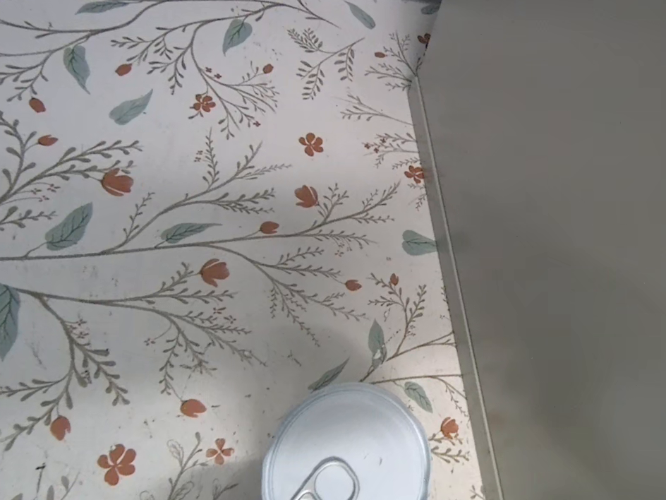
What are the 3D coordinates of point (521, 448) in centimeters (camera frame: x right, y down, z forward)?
(9.8, 9.7, 22.5)

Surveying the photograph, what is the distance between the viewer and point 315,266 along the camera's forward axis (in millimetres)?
317

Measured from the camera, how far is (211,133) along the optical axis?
0.350 metres

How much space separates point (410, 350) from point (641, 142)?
0.616 feet

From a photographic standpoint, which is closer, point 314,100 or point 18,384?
point 18,384

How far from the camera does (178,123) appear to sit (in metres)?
0.350

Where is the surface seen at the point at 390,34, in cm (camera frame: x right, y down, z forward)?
(5.2, -16.2, 41.0)

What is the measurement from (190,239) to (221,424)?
106 millimetres

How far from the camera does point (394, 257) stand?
32.5 centimetres

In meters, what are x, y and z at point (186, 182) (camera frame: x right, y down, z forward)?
(-0.083, -0.036, 0.332)

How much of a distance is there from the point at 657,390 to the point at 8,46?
39.7 cm

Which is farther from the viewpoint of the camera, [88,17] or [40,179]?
[88,17]

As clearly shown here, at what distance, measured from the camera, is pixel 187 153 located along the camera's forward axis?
1.119ft

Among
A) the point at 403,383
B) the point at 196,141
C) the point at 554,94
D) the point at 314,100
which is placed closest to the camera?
the point at 554,94

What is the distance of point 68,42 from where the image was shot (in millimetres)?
366

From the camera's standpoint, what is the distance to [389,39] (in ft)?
1.338

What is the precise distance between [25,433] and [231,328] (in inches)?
3.95

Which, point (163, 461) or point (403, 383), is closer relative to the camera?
point (163, 461)

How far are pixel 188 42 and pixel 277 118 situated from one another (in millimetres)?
77

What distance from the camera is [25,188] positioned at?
32.0 cm

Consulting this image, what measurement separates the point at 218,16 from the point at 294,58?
5.7cm

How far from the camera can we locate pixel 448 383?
0.291 m

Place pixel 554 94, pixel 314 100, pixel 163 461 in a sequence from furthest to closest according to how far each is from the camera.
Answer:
pixel 314 100, pixel 163 461, pixel 554 94
